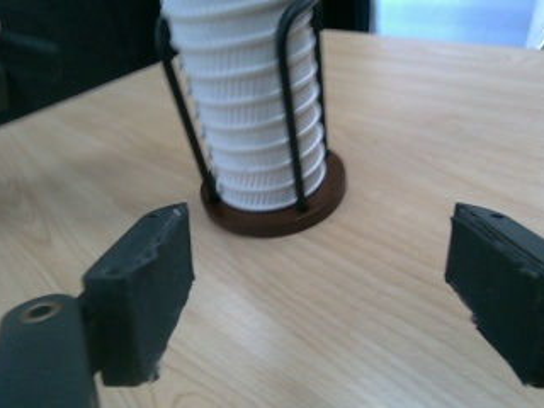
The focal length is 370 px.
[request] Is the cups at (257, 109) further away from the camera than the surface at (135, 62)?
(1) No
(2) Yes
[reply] (1)
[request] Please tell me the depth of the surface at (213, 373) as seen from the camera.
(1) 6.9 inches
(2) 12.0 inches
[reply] (1)
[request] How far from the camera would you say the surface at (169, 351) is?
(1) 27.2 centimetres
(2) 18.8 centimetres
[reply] (2)
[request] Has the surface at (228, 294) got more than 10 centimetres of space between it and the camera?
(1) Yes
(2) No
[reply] (1)
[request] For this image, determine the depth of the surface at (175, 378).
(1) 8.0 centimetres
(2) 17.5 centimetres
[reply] (2)
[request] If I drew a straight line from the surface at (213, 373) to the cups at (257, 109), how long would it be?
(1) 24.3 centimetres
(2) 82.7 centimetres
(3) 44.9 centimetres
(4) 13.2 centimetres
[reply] (4)
